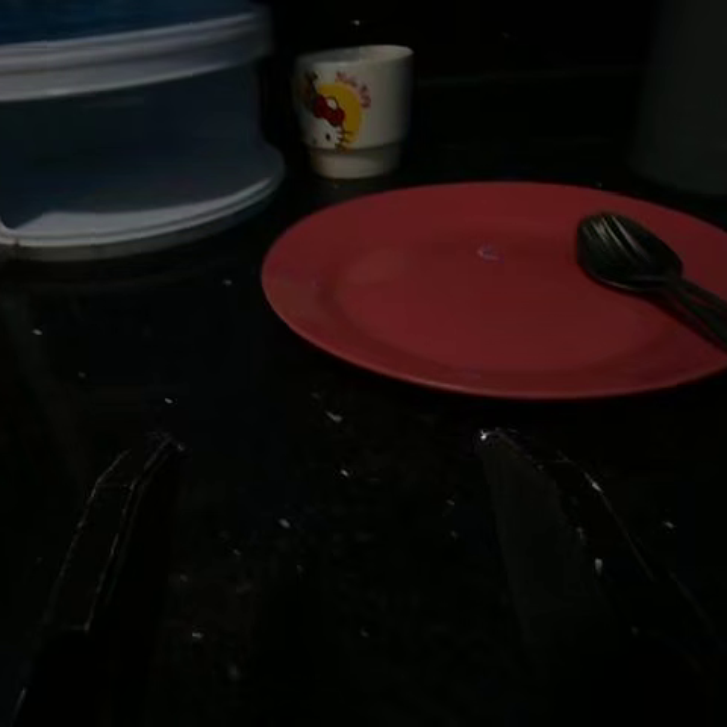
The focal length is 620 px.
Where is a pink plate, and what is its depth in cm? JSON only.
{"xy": [452, 287], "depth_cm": 30.8}
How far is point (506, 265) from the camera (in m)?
0.322
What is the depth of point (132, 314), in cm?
32.0
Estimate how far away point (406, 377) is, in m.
0.225
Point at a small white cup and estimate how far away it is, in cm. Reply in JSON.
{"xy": [352, 91], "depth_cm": 42.7}
